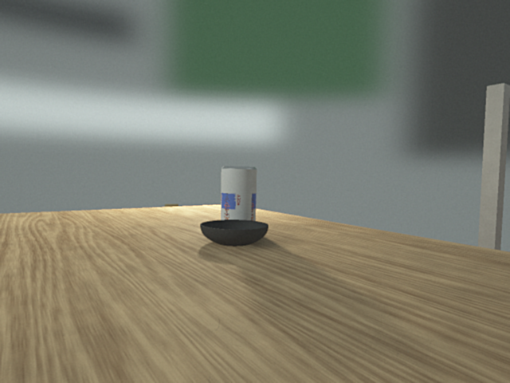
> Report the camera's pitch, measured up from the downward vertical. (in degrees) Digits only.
87
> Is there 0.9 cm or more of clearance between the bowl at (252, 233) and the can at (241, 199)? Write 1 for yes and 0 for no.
1
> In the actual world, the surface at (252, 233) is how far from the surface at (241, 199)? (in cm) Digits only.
12.5
